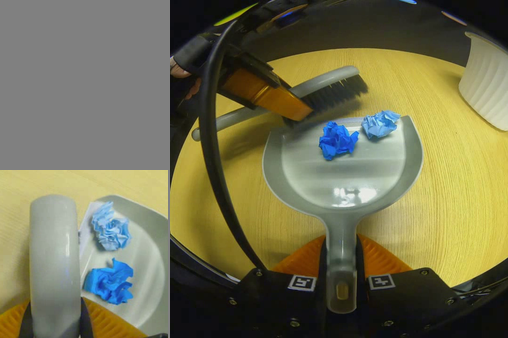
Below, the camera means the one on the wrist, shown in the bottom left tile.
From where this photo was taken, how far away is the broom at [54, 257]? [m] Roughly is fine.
The depth is 0.12 m.

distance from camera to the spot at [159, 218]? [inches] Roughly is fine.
The depth is 8 in.

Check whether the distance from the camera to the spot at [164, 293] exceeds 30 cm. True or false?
False.

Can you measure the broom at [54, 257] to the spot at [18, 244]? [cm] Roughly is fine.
~10 cm

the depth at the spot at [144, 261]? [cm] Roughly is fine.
23 cm, roughly.

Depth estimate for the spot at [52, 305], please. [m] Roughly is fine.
The spot at [52, 305] sits about 0.12 m away.

